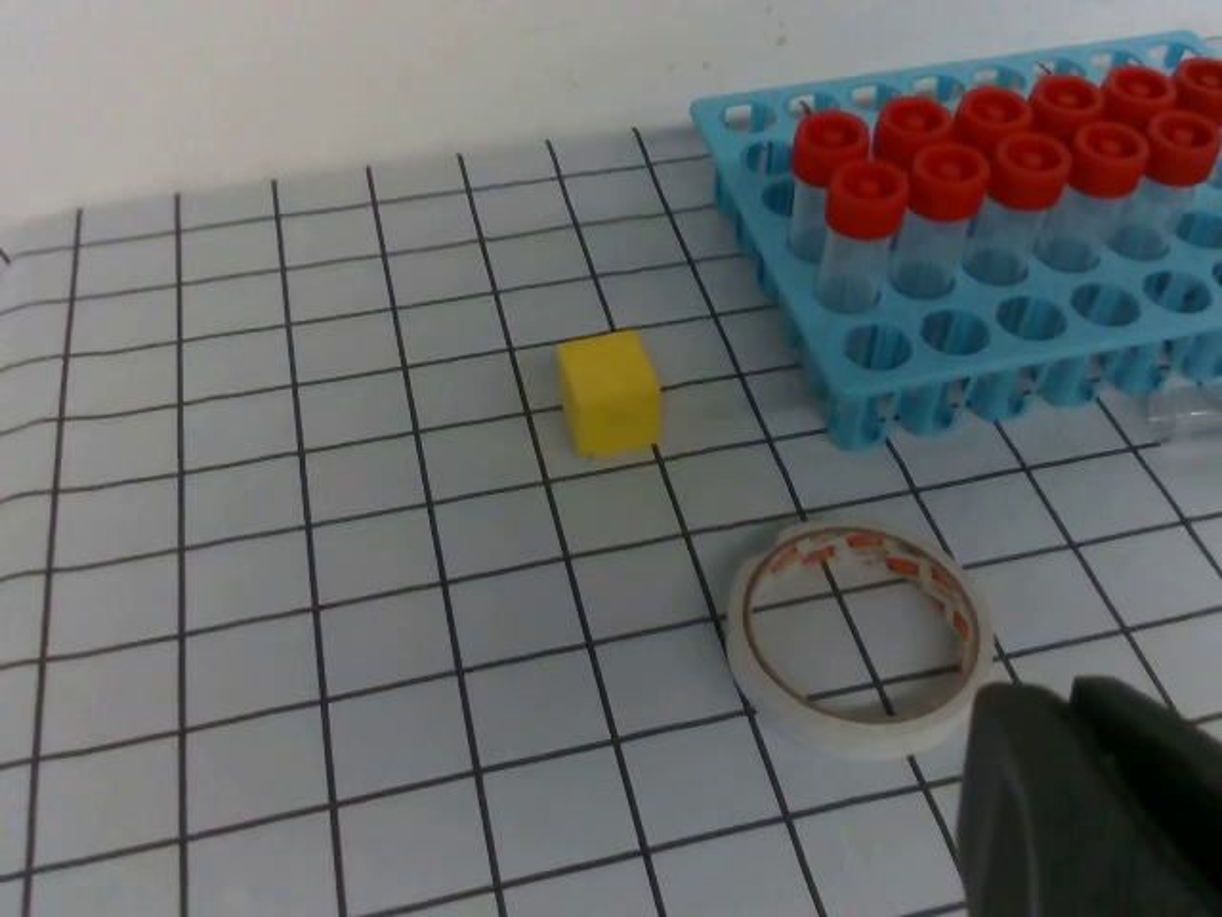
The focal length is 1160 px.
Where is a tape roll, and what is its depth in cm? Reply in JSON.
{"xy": [799, 717], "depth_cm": 40.4}
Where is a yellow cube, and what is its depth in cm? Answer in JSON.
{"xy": [608, 381], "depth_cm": 48.1}
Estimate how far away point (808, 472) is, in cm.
49.3
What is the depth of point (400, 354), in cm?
54.4
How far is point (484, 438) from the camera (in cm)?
50.7
